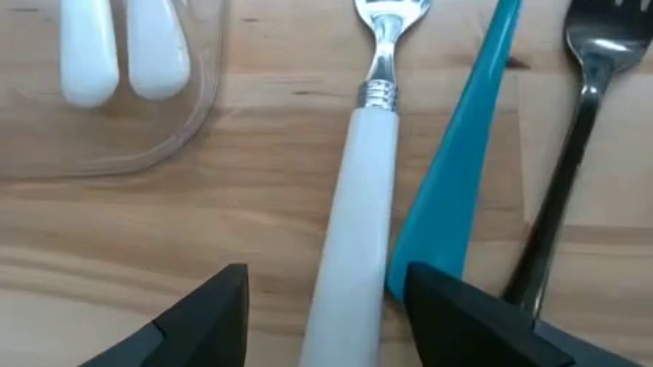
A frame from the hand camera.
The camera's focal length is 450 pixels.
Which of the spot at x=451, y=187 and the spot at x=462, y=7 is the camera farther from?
The spot at x=462, y=7 is more distant.
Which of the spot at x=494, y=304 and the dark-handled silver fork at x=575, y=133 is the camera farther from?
The dark-handled silver fork at x=575, y=133 is more distant.
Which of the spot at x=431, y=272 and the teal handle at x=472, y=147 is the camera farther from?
The teal handle at x=472, y=147 is more distant.
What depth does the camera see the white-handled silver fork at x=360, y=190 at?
Close to 12 cm.
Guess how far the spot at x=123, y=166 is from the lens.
Depth: 13 cm.
